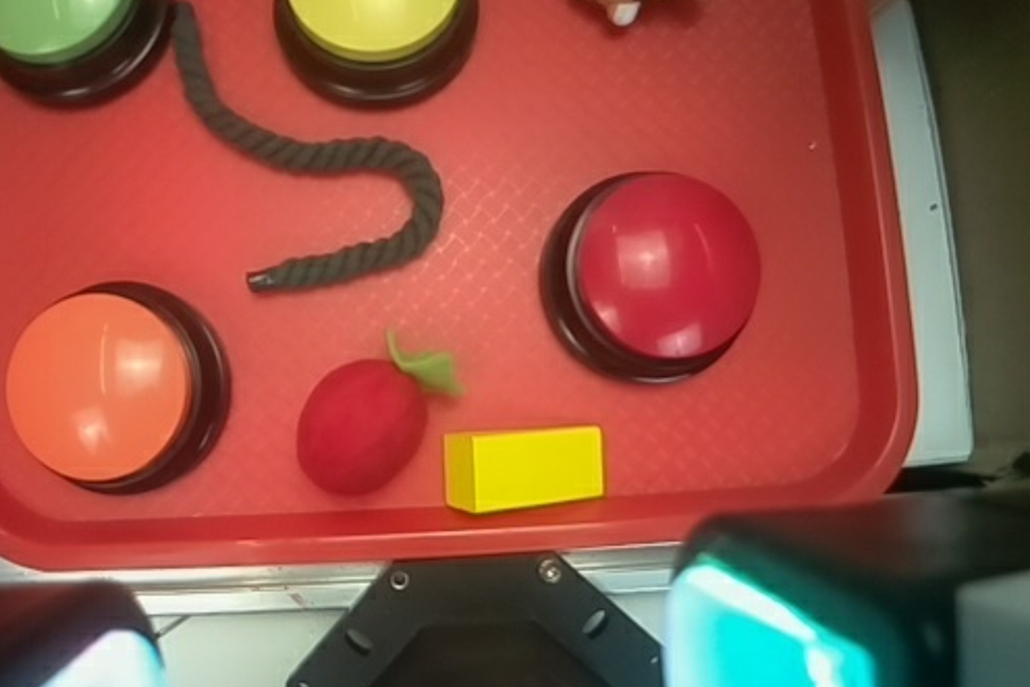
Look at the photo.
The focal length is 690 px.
Prompt: The red button — how wide is it in reality?
Response: 7.6 centimeters.

Prompt: What's the depth to the red button?
Response: 25.5 centimeters.

